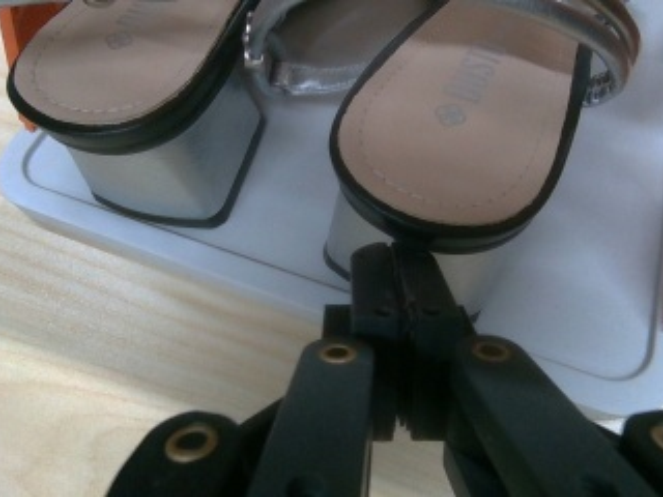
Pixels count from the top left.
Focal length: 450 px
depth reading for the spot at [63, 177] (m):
0.167
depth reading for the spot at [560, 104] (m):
0.090
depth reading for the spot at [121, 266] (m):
0.162
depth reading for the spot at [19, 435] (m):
0.142
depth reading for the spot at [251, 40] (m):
0.127
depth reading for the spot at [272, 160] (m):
0.163
